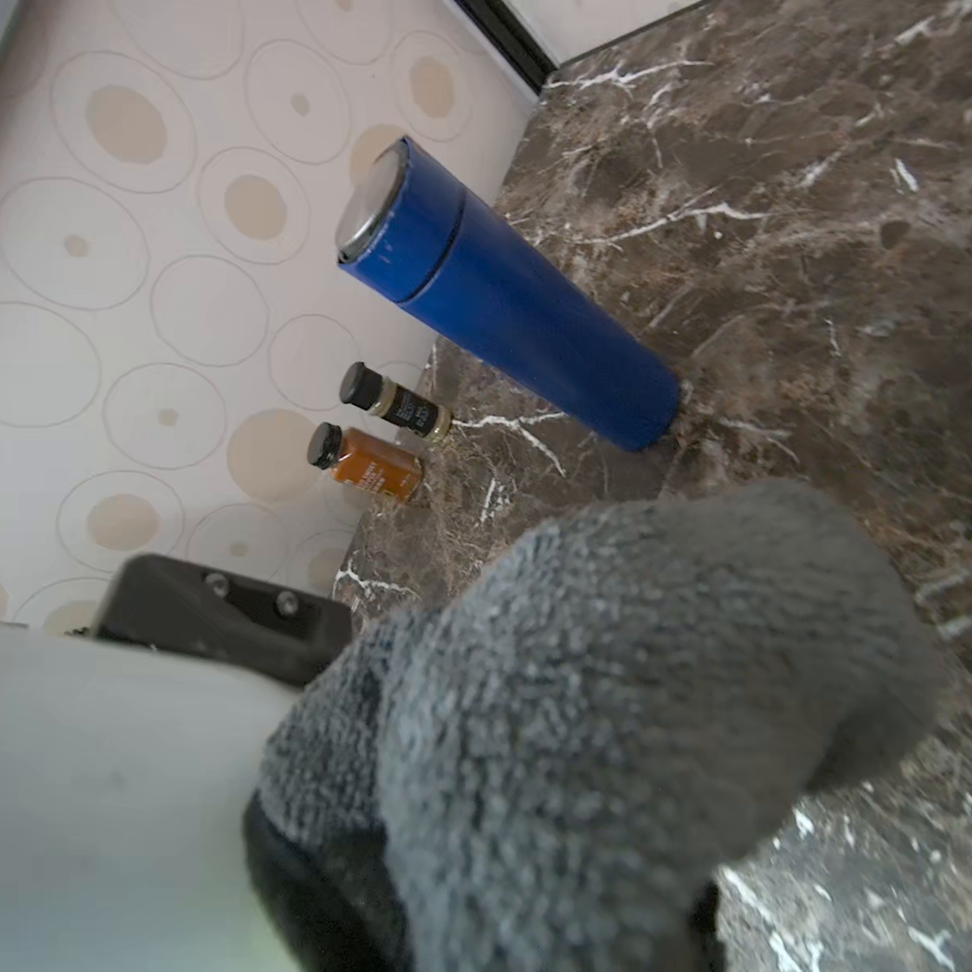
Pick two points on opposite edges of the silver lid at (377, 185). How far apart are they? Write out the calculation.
Real size ~ 5.8 cm
Edges: (339, 261), (401, 141)
Apparent size = sqrt((401 - 339)**2 + (261 - 141)**2) = 135 px
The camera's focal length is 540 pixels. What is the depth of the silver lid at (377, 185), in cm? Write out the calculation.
Distance = focal length * real size / apparent size = 540 * 5.8 / 135 = 23.2 cm
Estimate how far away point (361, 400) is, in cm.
52.0
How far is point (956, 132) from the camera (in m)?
0.30
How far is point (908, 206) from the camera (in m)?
0.30
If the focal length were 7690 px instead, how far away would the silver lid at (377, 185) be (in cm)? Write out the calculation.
Distance = focal length * real size / apparent size = 7690 * 5.8 / 135 = 330.4 cm
